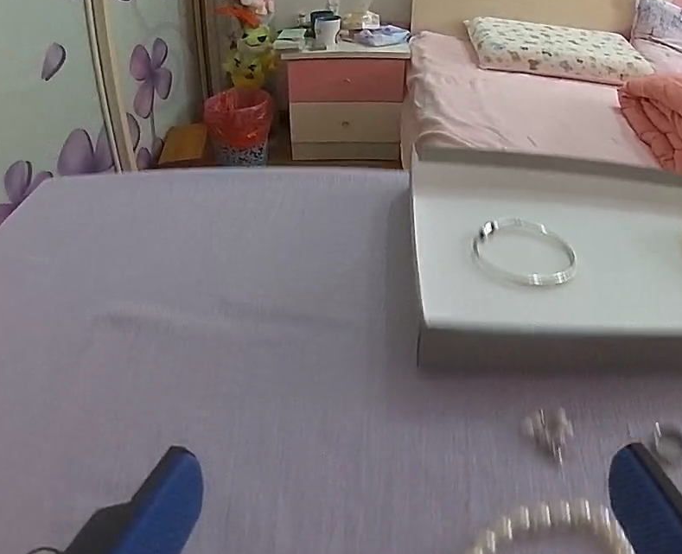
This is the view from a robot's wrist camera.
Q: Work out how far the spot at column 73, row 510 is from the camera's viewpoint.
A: 8.3 inches
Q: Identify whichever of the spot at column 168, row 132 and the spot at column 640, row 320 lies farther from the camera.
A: The spot at column 168, row 132
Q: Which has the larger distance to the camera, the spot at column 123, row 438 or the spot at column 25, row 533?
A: The spot at column 123, row 438
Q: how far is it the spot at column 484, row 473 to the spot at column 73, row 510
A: 7.7 inches
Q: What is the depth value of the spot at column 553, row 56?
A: 63.1 inches
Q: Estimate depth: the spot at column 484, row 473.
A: 8.8 inches
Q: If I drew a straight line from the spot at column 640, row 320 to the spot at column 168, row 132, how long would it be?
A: 73.4 inches
